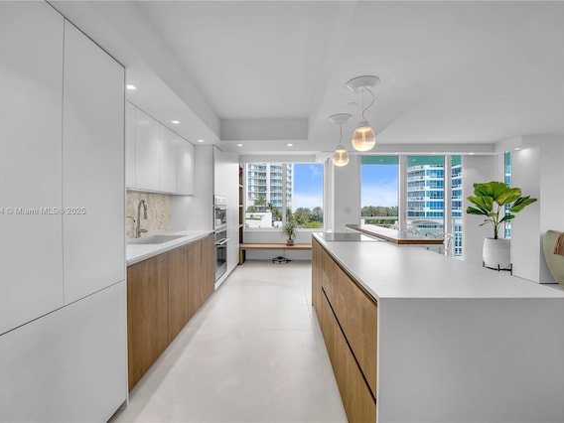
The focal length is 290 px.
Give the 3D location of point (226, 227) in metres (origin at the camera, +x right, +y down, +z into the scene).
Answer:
(-0.96, 0.28, 4.91)

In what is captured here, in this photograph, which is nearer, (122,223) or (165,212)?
(122,223)

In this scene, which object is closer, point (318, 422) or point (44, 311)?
point (44, 311)

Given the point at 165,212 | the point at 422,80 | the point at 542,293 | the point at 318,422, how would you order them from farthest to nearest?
1. the point at 165,212
2. the point at 422,80
3. the point at 318,422
4. the point at 542,293

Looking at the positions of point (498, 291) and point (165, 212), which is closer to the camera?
point (498, 291)

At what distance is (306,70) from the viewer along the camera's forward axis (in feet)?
9.11

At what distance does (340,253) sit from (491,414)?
1.18m

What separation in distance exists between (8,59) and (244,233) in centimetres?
569

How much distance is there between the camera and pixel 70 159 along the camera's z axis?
139 cm

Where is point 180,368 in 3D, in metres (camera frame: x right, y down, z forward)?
(-0.79, 1.22, 2.19)

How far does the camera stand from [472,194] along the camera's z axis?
603 cm

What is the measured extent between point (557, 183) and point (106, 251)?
655cm

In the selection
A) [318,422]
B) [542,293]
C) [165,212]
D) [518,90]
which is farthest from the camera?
[165,212]

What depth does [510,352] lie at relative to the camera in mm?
1041

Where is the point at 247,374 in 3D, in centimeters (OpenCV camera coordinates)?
(-26, 122, 212)

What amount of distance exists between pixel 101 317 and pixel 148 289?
1.80 feet

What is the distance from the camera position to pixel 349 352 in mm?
1547

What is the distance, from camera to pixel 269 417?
1.71 metres

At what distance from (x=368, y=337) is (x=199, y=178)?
143 inches

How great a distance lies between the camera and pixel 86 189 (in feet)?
4.90

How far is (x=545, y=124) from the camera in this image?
4328mm

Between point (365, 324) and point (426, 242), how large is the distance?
2028 millimetres

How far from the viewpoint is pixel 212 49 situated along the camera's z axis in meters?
2.41
